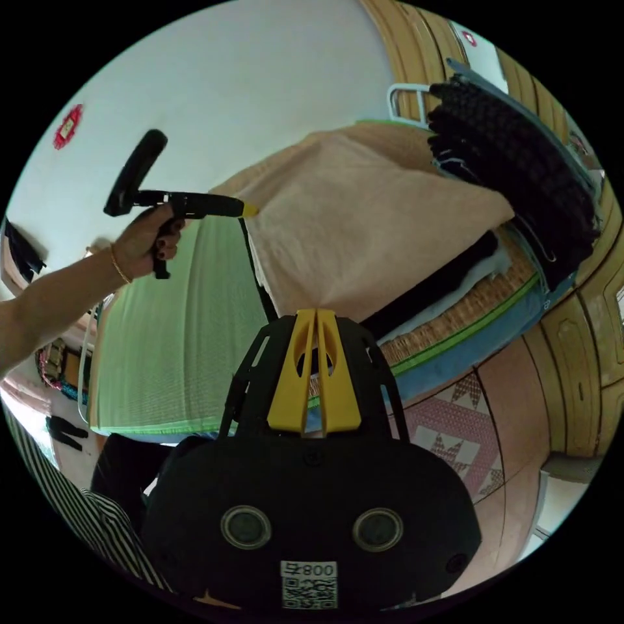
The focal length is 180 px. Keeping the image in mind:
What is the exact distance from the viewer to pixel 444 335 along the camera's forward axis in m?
0.284
